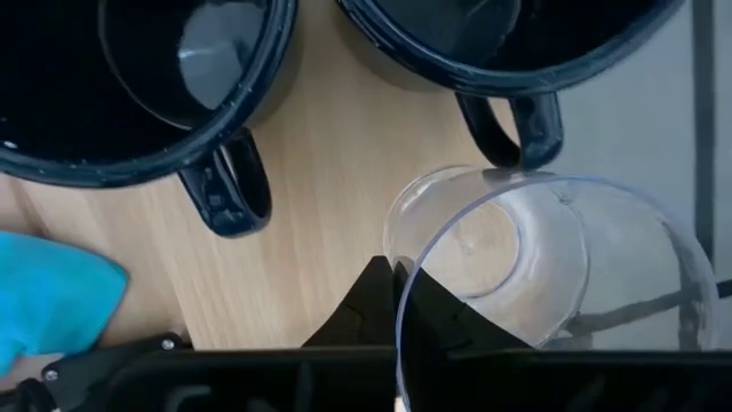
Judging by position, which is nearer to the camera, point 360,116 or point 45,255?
point 360,116

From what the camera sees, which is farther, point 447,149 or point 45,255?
point 45,255

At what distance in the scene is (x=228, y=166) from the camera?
118 millimetres

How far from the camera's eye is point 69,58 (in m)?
0.136

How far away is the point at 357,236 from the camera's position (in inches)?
7.53

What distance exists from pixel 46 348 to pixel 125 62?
0.947ft

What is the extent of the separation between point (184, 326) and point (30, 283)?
12.3 cm

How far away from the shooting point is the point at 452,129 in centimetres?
18.3

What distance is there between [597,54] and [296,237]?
0.144m

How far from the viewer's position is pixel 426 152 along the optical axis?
18.4 cm

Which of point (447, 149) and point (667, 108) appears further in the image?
point (667, 108)

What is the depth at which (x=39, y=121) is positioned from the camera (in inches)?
4.02

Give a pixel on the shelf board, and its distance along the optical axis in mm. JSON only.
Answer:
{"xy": [332, 218], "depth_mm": 188}

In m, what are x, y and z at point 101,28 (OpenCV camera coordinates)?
(-0.114, -0.078, 0.160)

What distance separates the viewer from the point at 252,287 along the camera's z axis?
19.3 centimetres

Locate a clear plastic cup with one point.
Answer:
[549, 263]

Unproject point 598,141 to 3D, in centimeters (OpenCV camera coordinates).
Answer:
(66.0, -19.0, 104.1)

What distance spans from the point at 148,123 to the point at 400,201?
0.118 metres

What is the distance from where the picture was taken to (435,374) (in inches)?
2.67
